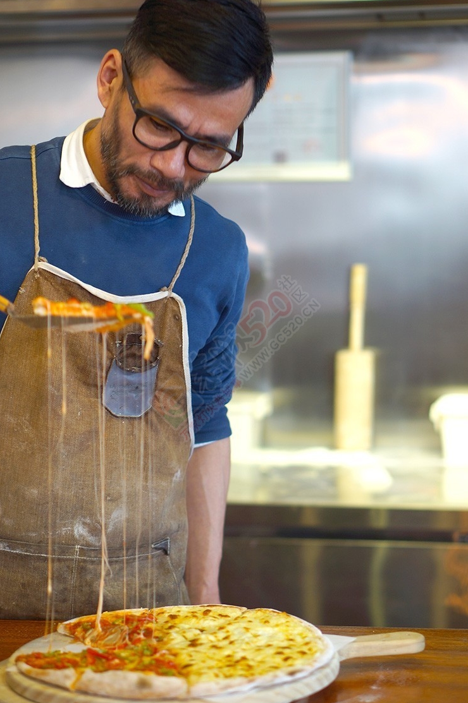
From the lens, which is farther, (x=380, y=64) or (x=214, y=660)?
(x=380, y=64)

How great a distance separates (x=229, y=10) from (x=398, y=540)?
1.48 metres

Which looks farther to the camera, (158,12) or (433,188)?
(433,188)

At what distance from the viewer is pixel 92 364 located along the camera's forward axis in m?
1.46

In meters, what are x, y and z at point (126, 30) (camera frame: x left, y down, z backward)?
(0.35, -1.05, -2.76)

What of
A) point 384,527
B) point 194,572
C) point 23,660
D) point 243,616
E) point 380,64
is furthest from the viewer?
point 380,64

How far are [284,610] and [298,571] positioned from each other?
0.36 feet

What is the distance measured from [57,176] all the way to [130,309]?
47 centimetres

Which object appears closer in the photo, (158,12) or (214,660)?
(214,660)

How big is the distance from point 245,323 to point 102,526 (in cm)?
155

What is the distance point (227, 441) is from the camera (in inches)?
68.1

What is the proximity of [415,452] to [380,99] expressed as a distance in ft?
3.84

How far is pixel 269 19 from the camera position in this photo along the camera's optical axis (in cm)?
261

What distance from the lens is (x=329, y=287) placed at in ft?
9.37

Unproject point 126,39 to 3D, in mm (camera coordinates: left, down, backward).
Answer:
(180, -524, -1419)

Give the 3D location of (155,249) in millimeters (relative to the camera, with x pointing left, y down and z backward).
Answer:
(144, -187, -1553)

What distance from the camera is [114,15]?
2.53 meters

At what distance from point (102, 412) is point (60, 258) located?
28 centimetres

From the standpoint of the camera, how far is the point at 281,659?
111 cm

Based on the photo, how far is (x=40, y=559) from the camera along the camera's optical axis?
1.41 m

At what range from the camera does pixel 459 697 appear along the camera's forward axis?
107 centimetres

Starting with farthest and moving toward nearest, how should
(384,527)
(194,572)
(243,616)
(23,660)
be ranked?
(384,527)
(194,572)
(243,616)
(23,660)

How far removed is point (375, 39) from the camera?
9.03 feet
